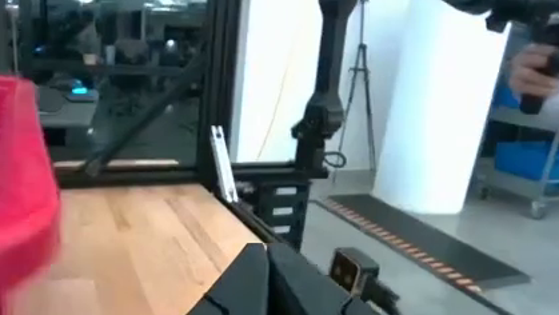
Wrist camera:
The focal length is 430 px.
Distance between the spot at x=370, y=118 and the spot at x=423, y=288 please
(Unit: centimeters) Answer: 195.5 centimeters
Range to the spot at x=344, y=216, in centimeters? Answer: 340.1 centimeters
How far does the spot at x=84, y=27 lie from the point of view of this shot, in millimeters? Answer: 3465 millimeters
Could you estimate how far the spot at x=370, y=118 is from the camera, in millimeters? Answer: 4032 millimeters
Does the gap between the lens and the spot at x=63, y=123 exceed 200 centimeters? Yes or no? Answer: no
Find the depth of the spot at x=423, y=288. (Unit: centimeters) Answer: 238.8 centimeters
